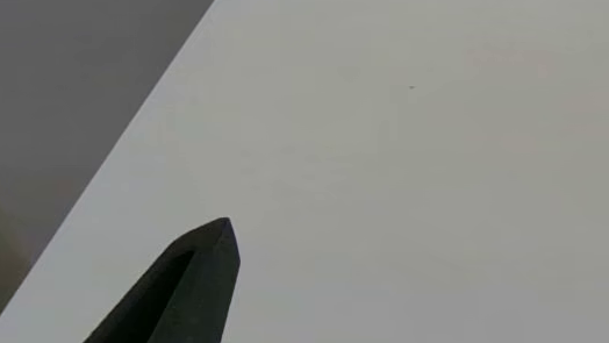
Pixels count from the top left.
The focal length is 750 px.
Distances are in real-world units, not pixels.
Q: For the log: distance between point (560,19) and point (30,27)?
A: About 56 centimeters
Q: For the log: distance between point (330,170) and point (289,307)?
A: About 11 centimeters
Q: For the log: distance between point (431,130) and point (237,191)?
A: About 13 centimeters
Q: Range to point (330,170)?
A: About 46 centimeters
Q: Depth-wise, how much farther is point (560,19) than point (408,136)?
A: About 11 centimeters
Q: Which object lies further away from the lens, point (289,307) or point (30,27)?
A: Point (30,27)
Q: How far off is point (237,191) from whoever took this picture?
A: About 46 centimeters
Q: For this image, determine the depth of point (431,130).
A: About 48 centimeters
